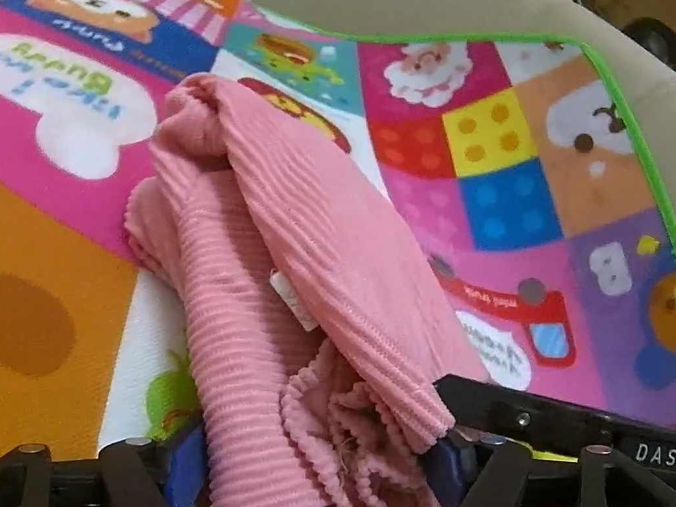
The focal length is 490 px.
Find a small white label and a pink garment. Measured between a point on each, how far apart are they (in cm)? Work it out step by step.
Small white label: pixel (279, 283), depth ~ 14.5 cm
Pink garment: pixel (319, 422), depth ~ 13.3 cm
Gap across the image ~ 4.1 cm
Depth gap = 14.5 - 13.3 = 1.2 cm
Total distance = sqrt(gap across the image**2 + depth gap**2) = sqrt(4.1**2 + 1.2**2) = 4.3 cm
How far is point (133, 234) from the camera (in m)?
0.185
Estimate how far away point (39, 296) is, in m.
0.144
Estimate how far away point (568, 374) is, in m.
0.382
